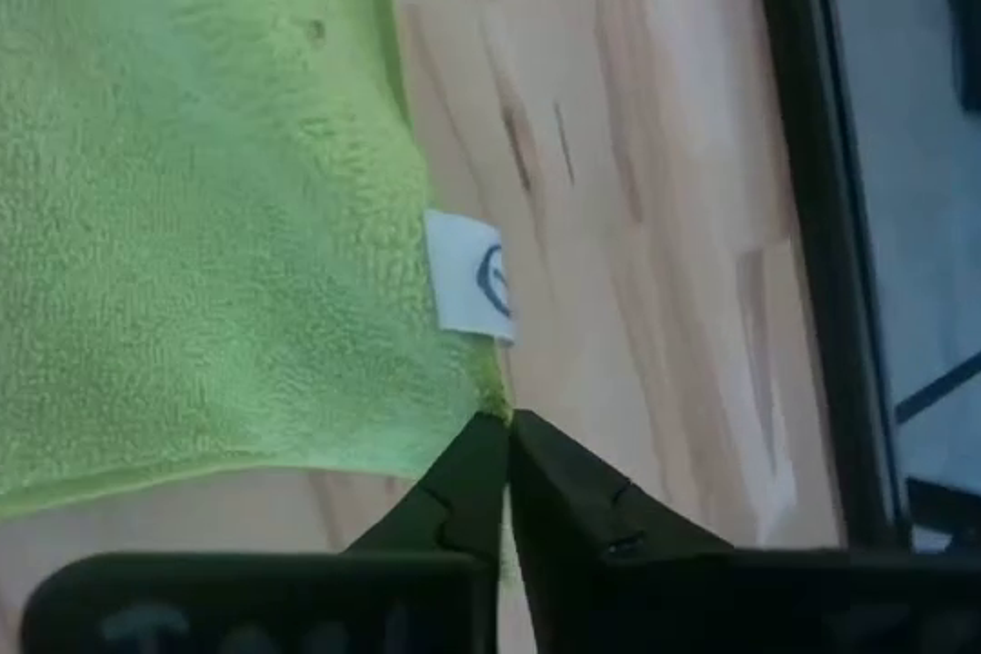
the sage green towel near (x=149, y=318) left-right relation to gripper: Left.
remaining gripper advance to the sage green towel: 0.044 m.
